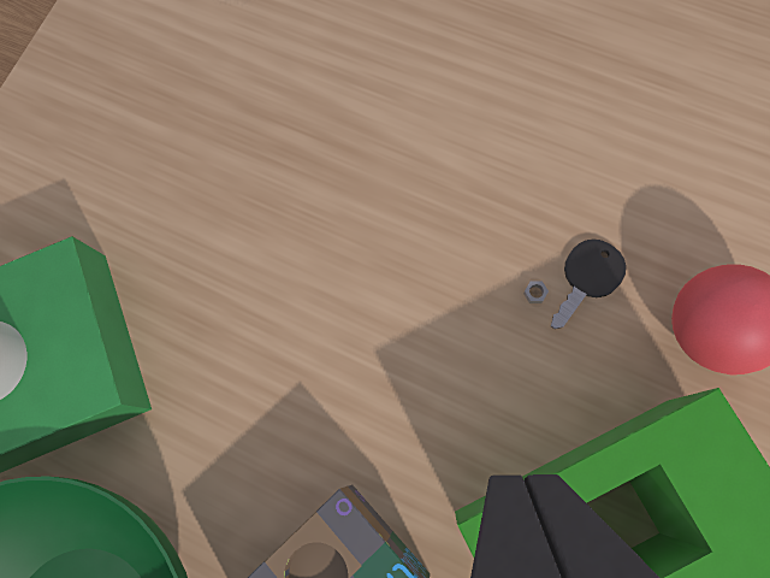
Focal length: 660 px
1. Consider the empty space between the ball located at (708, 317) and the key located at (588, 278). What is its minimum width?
Roughly 1 in
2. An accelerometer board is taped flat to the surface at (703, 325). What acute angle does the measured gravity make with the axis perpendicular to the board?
Roughly 52°
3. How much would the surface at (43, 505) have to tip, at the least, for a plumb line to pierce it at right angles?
Roughly 49°
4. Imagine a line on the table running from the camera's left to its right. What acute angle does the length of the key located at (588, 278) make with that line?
Roughly 74°
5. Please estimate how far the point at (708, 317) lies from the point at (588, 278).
Roughly 2 in
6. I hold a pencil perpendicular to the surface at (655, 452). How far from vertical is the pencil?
Roughly 0°
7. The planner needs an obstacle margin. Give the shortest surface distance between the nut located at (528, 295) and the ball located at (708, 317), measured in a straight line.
Roughly 2 in
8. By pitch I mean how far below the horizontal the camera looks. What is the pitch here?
Roughly 75°
